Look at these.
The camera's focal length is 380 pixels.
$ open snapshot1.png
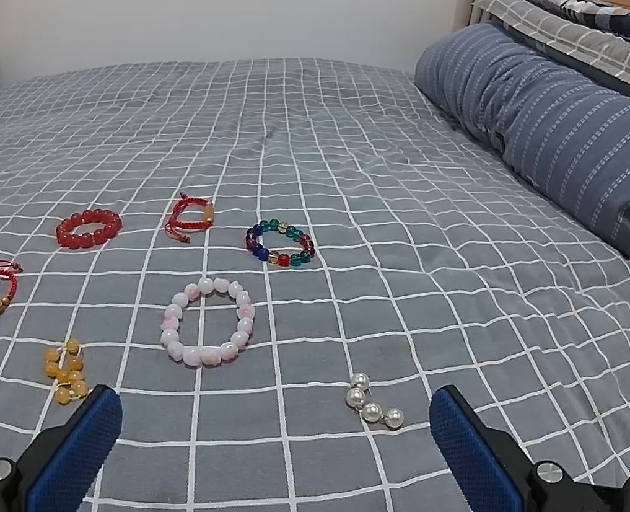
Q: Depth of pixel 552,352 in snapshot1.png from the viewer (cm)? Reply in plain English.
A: The depth is 27cm.
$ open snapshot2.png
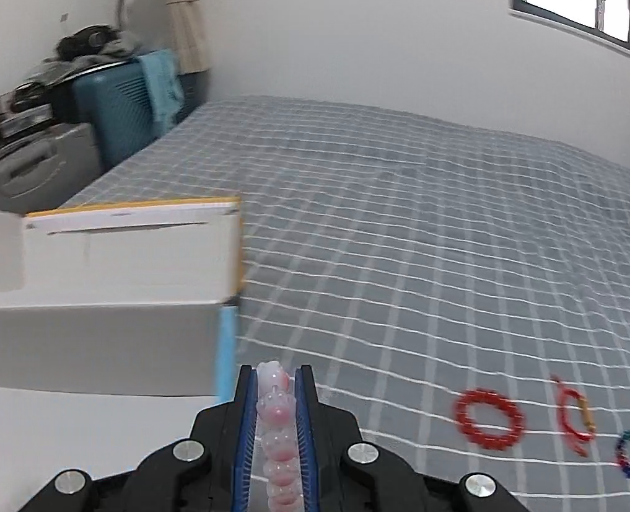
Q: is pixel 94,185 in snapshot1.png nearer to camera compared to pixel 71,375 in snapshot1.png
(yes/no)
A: No
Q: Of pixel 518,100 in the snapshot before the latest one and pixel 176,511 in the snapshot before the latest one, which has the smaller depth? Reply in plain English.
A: Pixel 176,511 in the snapshot before the latest one is nearer the lens.
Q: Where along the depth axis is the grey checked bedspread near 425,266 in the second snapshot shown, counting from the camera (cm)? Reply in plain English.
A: 56cm.
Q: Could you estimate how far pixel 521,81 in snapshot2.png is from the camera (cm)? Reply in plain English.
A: Depth: 95cm.
